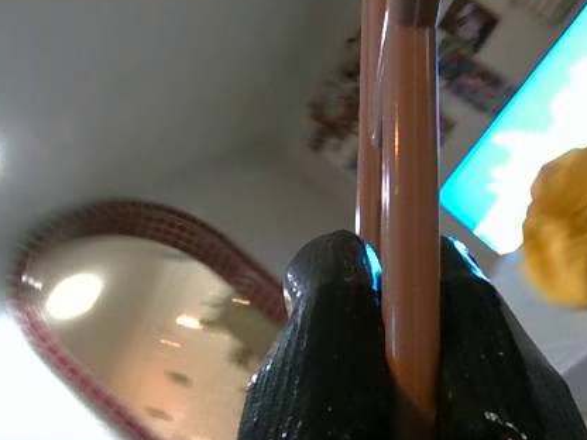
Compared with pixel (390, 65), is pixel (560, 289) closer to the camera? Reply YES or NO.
NO

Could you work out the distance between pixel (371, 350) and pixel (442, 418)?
1.0 centimetres

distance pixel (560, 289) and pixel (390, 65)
53.2 centimetres

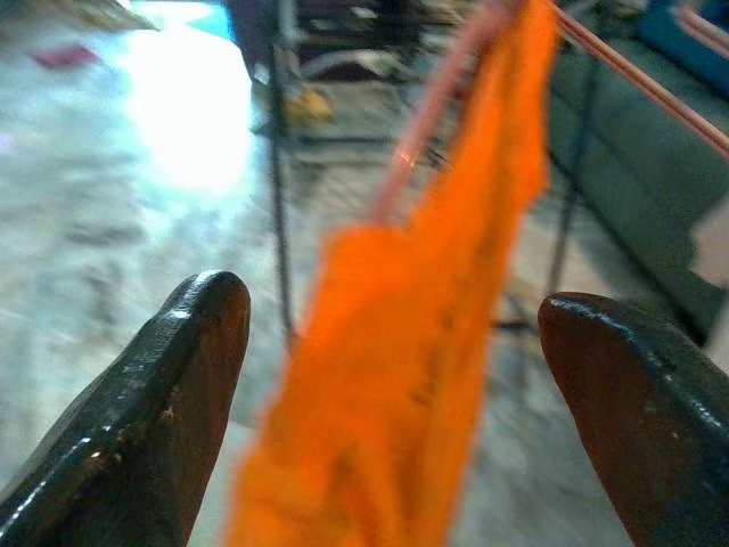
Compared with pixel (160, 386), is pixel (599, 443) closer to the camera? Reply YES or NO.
NO

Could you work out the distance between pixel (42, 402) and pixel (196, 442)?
96.7 centimetres

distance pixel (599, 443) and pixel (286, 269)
78.6 centimetres

